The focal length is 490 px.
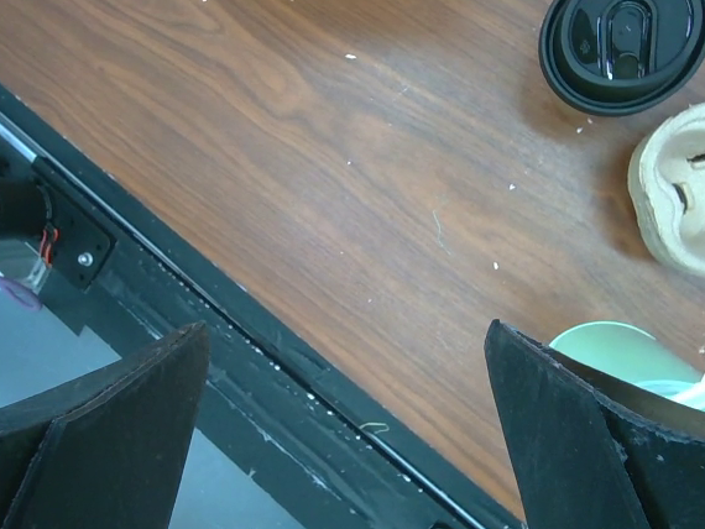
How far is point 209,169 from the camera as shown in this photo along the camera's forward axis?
460 mm

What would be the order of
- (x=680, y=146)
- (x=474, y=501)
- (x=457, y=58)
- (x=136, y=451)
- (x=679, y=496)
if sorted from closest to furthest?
(x=679, y=496)
(x=136, y=451)
(x=680, y=146)
(x=457, y=58)
(x=474, y=501)

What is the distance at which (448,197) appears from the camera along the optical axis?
1.329ft

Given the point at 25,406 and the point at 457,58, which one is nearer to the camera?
the point at 25,406

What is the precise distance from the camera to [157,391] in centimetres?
11.0

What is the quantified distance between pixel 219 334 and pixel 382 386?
0.17 meters

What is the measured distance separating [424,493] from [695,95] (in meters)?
0.39

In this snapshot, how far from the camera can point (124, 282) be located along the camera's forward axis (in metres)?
0.50

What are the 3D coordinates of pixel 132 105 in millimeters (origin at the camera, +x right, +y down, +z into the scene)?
(-216, -156, 474)

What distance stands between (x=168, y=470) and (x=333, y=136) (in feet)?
1.15

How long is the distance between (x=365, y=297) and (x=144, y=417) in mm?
337

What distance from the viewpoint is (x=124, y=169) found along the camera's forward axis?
48.5 cm

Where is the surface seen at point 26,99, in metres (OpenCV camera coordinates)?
(-0.344, -0.175, 0.508)

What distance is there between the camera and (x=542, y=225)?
0.39m

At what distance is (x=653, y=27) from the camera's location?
10.37 inches

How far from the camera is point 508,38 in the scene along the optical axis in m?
0.38

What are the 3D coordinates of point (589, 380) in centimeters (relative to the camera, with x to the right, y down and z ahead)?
(4.8, 2.3, 9.8)

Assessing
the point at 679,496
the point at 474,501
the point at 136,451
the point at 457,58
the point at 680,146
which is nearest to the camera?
the point at 679,496

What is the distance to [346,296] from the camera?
1.440 feet

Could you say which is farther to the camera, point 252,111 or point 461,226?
point 252,111

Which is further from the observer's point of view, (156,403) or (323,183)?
(323,183)

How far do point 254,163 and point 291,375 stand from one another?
0.661 ft

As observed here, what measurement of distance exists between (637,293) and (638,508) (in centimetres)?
35.4
